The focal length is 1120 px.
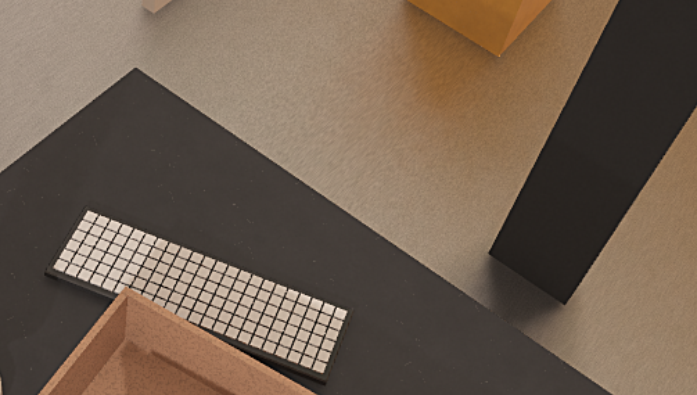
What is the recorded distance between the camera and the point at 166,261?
1647mm

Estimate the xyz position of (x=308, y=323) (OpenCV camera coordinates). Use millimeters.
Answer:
(-58, 183, 1630)

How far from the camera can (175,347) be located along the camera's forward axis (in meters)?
1.52

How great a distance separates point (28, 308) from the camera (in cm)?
157.8

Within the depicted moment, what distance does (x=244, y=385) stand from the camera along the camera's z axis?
1.50 meters

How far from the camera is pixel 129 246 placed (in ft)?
5.42

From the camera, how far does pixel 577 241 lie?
272.6 cm

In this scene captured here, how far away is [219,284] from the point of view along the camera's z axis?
5.393 feet

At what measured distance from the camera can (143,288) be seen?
63.60 inches

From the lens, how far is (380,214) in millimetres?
2965
